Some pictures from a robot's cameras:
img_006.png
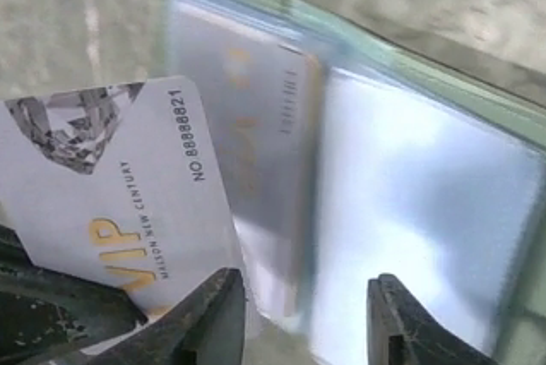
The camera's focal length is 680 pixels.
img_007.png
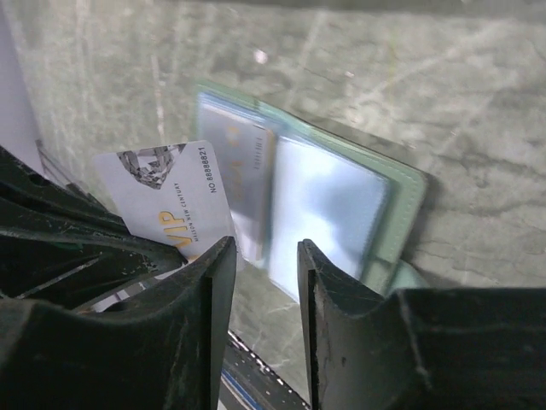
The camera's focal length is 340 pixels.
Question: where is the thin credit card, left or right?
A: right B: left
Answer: B: left

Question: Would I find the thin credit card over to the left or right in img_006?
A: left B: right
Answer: A: left

